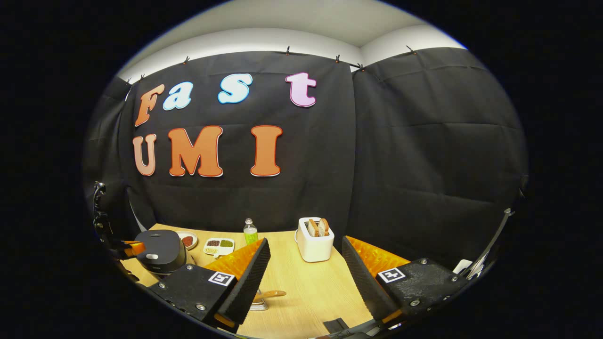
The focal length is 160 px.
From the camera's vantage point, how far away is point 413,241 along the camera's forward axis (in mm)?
514

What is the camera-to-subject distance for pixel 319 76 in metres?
0.801

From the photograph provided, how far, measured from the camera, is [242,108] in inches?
28.11

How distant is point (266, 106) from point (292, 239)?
0.853m

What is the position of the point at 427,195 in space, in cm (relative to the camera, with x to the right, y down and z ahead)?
(56.5, 11.7, 50.3)

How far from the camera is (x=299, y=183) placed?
87.9 cm

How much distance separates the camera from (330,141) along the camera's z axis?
34.94 inches

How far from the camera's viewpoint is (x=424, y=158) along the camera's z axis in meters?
0.525

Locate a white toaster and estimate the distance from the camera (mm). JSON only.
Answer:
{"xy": [314, 238], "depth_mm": 511}

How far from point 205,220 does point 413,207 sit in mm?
1170

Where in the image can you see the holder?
(259,305)

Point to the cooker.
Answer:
[159, 256]

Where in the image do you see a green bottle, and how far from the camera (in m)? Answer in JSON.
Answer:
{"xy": [250, 231], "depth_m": 0.578}

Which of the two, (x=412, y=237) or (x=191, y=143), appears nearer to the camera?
(x=412, y=237)

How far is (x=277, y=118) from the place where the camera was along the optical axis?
0.781 meters

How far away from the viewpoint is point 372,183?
0.808m

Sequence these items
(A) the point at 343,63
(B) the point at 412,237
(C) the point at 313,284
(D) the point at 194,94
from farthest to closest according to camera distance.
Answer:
(A) the point at 343,63 > (D) the point at 194,94 > (B) the point at 412,237 > (C) the point at 313,284

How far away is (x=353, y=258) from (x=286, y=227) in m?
0.871

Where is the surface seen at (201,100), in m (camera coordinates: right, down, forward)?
(-0.593, -0.480, 0.627)

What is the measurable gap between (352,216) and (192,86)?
142.5cm

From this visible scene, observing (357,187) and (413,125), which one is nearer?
(413,125)

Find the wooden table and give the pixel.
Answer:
[306,287]
